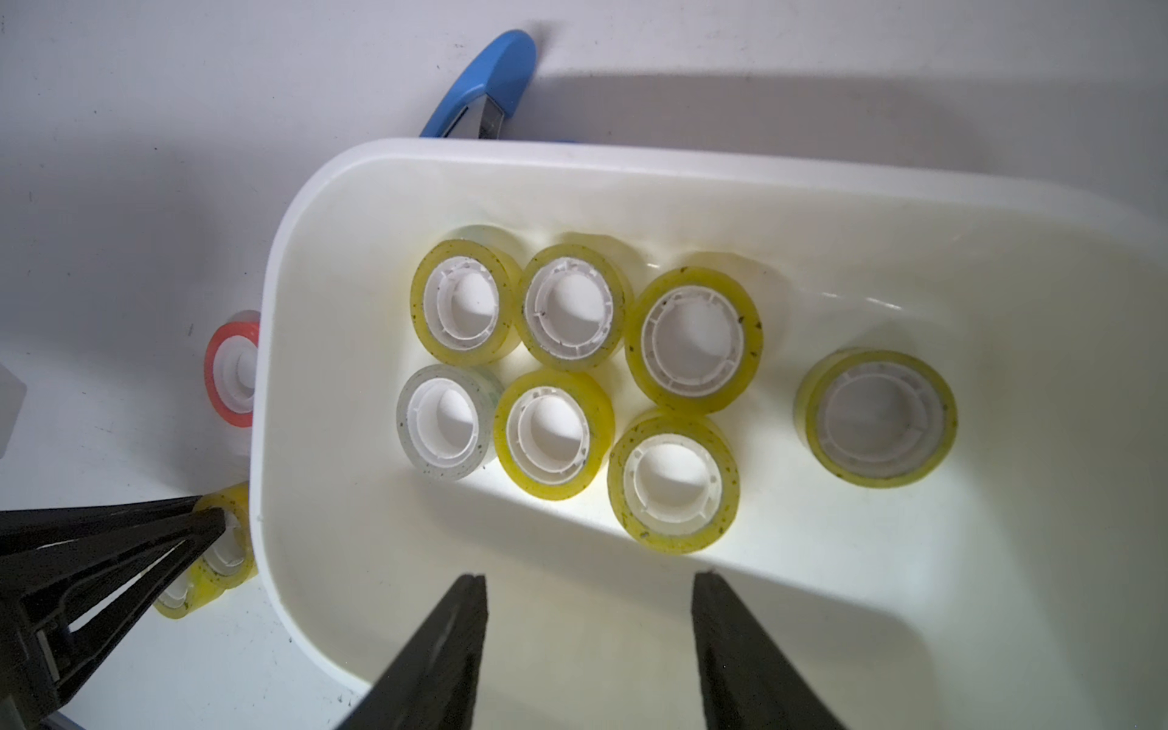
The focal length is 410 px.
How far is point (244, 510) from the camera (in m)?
0.218
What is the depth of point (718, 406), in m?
0.147
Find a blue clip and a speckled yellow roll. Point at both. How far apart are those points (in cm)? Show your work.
Blue clip: pixel (500, 72), depth ~ 16.1 cm
Speckled yellow roll: pixel (549, 460), depth ~ 17.6 cm
Gap across the image ~ 14.7 cm
Depth gap = 17.6 - 16.1 = 1.5 cm
Straight-line distance = sqrt(gap across the image**2 + depth gap**2) = sqrt(14.7**2 + 1.5**2) = 14.8 cm
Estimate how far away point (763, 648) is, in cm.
7.0
